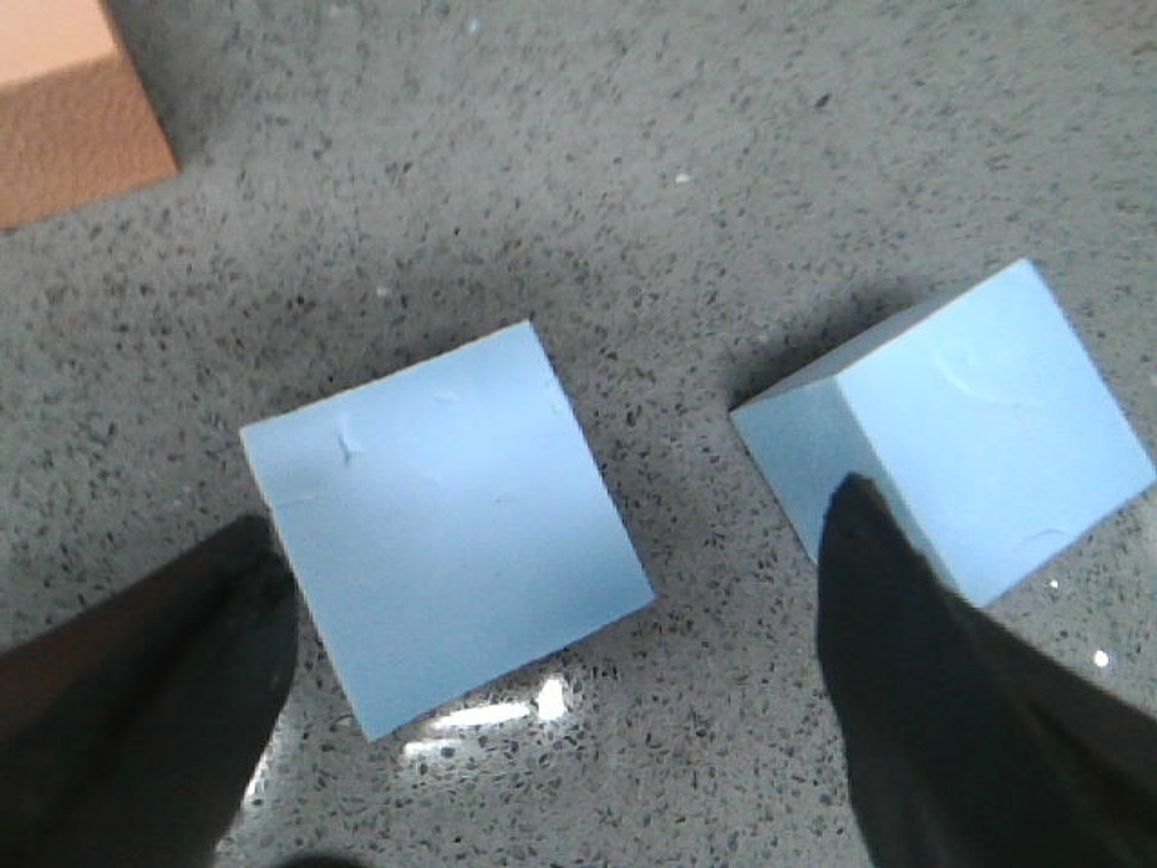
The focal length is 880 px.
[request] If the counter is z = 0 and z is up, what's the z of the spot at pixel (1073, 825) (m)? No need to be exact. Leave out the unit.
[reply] 0.17
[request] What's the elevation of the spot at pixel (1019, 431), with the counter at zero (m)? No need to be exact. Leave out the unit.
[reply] 0.06
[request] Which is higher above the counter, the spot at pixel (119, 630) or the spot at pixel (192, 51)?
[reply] spot at pixel (119, 630)
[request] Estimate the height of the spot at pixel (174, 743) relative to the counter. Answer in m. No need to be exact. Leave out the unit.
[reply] 0.14
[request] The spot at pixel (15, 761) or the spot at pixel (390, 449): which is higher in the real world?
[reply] spot at pixel (15, 761)
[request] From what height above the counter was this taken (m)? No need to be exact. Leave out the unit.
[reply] 0.22
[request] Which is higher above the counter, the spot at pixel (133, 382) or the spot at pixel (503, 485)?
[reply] spot at pixel (503, 485)
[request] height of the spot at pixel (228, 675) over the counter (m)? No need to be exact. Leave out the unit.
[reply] 0.13
